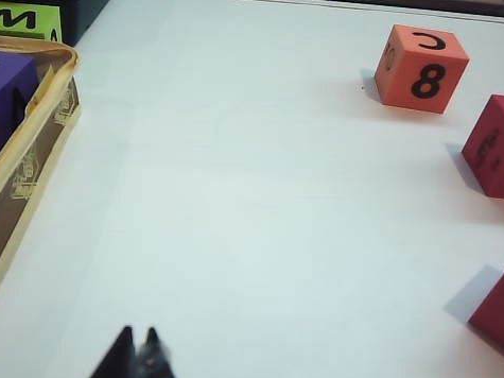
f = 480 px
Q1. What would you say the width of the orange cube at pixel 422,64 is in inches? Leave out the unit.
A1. 2.6

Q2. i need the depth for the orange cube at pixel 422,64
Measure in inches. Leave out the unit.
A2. 15.0

